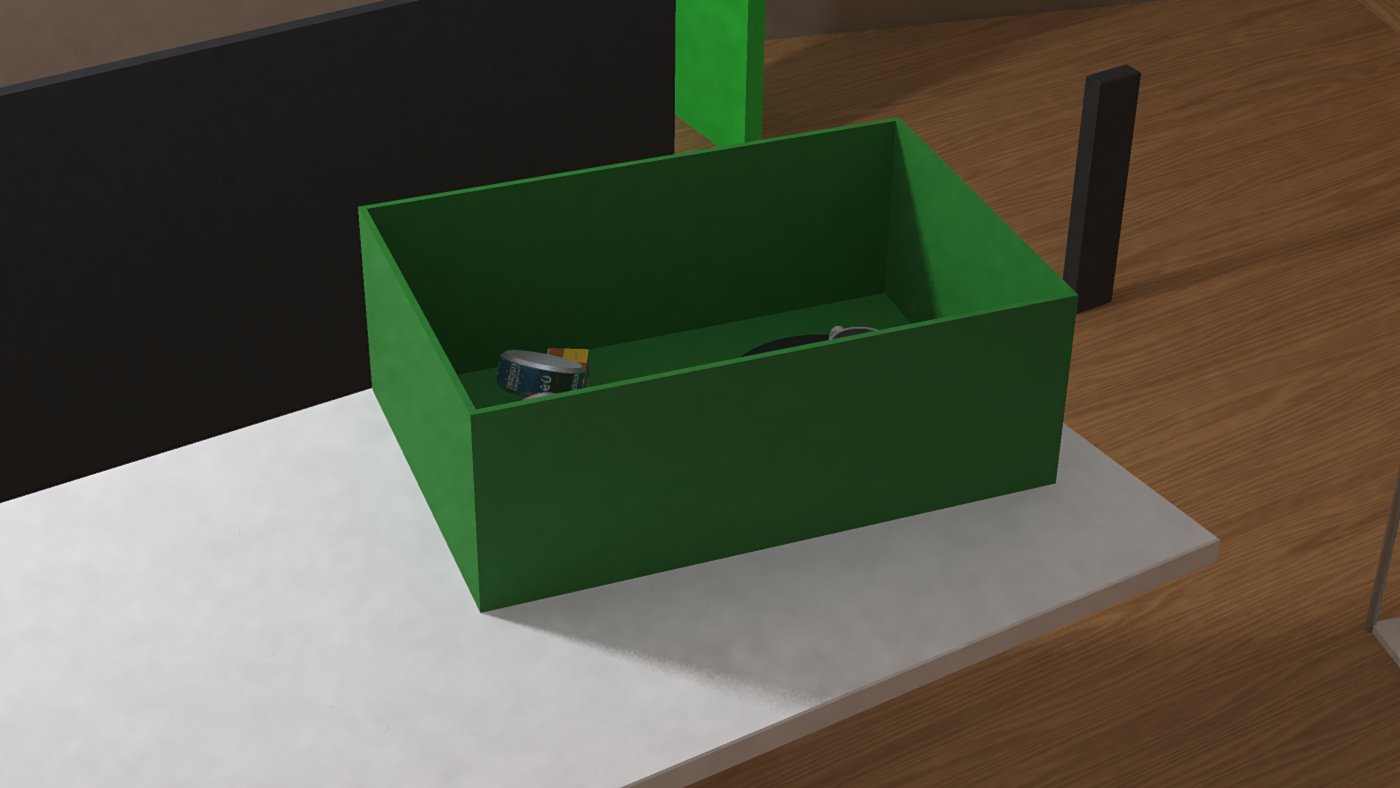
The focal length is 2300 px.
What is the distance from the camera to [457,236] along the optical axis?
2.367 metres

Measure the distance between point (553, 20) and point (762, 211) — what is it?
458 millimetres

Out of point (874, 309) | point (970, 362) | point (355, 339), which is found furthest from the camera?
point (355, 339)

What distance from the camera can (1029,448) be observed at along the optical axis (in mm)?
2270

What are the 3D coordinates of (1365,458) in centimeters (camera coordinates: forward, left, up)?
(398.4, -115.2, -11.2)

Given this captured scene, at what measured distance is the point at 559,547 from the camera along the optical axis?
6.950ft

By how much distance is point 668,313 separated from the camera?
8.254 ft

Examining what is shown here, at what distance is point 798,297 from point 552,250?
308 mm

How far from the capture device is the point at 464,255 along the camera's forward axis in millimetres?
2382

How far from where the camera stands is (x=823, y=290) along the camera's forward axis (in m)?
2.577

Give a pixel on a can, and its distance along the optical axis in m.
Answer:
[537, 373], 2.237 m

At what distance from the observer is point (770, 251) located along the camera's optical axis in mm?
2522

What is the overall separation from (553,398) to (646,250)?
46.7 cm

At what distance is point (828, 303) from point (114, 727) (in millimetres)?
968

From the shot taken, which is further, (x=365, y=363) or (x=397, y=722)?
(x=365, y=363)

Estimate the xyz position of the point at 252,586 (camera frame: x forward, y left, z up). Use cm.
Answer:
(215.3, 41.9, -18.0)

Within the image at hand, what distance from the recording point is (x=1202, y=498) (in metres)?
3.878

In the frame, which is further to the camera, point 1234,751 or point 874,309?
point 1234,751
